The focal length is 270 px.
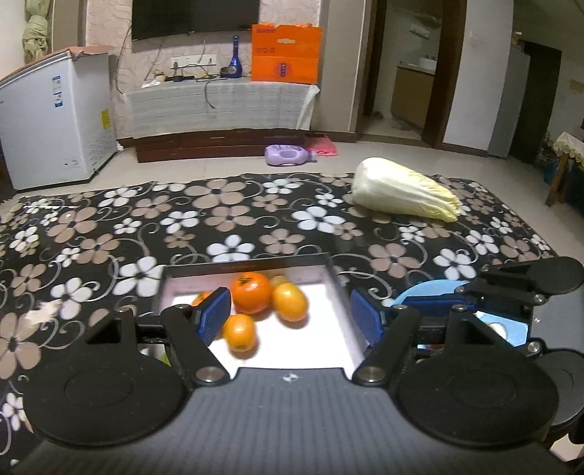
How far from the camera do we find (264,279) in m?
0.260

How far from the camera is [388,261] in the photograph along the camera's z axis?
0.350 m

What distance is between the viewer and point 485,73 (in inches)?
76.57

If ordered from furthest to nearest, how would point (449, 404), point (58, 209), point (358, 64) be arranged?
1. point (358, 64)
2. point (58, 209)
3. point (449, 404)

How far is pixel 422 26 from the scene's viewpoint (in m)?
2.472

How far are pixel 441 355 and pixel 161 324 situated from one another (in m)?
0.090

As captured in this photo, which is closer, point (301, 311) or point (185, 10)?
point (301, 311)

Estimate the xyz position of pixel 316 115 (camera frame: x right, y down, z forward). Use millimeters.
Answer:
(198, -911, 2039)

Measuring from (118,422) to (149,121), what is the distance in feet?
5.991

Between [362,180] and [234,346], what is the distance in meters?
0.307

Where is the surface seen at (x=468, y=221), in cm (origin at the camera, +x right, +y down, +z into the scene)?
(34.4, -1.5, 45.1)

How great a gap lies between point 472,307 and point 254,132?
169.2cm

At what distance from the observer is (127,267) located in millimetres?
301

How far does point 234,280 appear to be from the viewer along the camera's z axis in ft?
0.846

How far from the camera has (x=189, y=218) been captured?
39.5 centimetres

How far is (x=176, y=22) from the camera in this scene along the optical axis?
137.7cm

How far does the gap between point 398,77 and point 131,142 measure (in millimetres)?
3140

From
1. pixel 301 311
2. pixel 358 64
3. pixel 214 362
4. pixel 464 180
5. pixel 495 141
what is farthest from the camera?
pixel 495 141

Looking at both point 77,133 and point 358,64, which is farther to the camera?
point 358,64

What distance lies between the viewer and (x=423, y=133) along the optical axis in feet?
8.508

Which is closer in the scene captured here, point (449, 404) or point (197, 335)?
point (449, 404)

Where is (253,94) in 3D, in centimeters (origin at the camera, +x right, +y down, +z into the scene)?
(-23.4, -81.7, 150.2)

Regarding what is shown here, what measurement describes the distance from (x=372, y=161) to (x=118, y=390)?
434 millimetres
